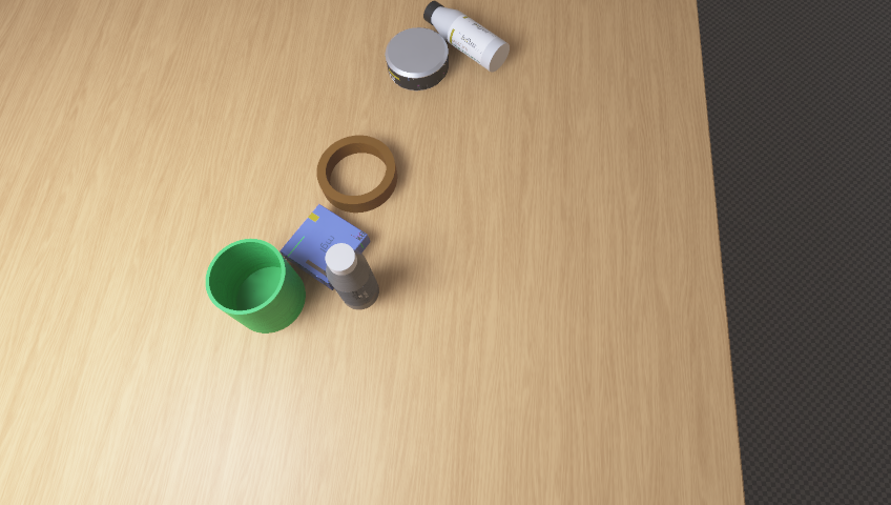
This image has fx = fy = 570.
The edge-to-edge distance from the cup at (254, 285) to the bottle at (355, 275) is 4.2 cm.
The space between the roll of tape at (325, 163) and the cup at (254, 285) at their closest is 9.6 cm.
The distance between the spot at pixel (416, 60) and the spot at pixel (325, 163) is 18.7 cm.
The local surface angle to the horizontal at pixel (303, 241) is 0 deg.
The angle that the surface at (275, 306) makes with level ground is 90 deg.
